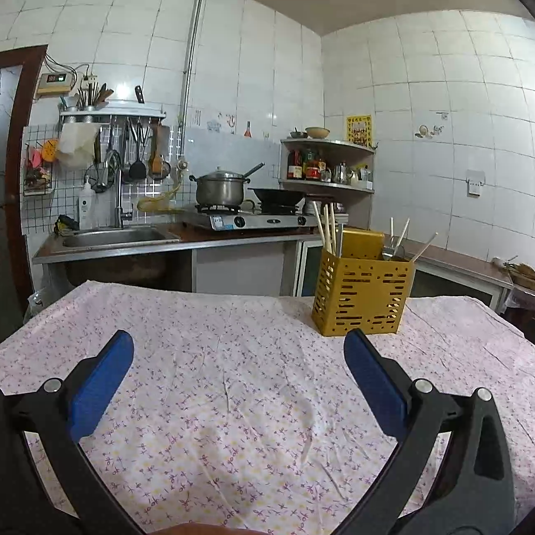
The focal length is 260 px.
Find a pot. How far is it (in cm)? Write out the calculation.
Location: (217, 188)
Endpoints: (226, 170), (230, 206)
Span in pixels = sqrt((230 - 226)**2 + (206 - 170)**2) = 36 px
Physical span ~ 17.9 cm
Depth = focal length * physical span / span in pixels = 260 * 17.9 / 36 = 129.3 cm
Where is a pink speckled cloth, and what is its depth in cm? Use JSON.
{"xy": [238, 418], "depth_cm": 21.7}
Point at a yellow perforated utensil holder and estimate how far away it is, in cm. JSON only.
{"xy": [357, 293], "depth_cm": 36.0}
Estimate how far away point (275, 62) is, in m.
1.575
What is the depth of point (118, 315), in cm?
38.8
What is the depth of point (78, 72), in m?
0.899
